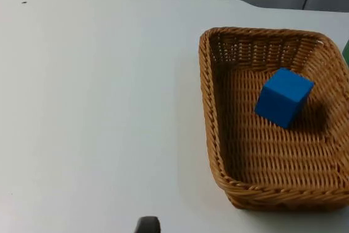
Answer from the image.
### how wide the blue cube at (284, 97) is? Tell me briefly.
5.3 centimeters wide.

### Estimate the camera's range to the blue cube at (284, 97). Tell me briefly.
48.7 centimeters or so.

